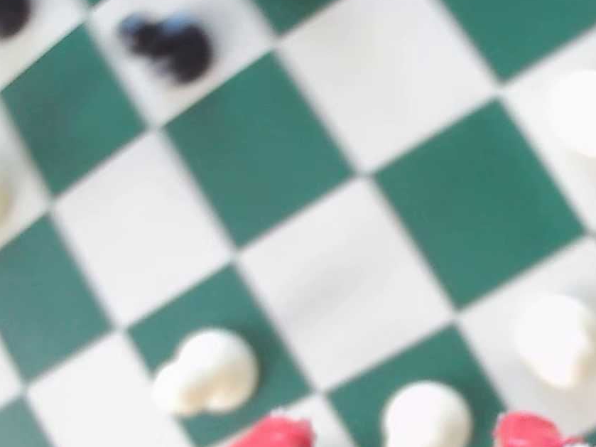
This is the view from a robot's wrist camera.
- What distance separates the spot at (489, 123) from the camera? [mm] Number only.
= 188
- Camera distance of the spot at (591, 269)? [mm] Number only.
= 183
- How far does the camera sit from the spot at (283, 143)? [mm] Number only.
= 199
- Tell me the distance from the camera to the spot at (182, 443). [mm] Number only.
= 204
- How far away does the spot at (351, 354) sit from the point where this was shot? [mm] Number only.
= 195
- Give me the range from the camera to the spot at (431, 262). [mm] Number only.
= 191
